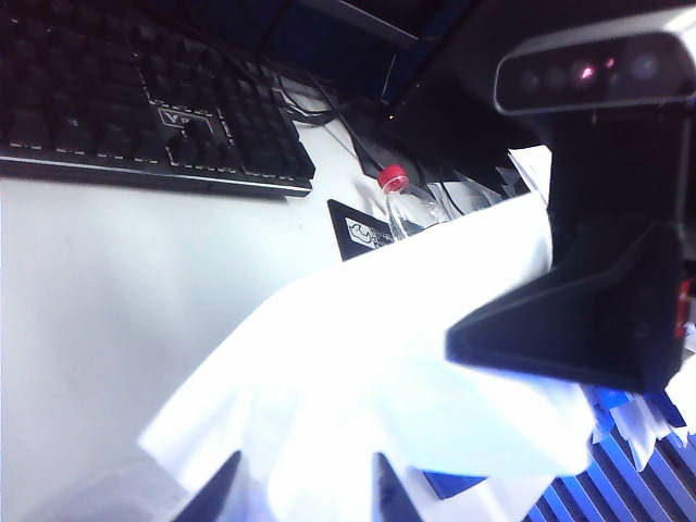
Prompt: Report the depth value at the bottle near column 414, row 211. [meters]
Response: 0.575

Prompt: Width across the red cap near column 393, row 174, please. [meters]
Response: 0.031

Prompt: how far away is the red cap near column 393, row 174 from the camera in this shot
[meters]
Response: 0.543

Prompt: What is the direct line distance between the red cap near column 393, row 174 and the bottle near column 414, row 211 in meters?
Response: 0.057

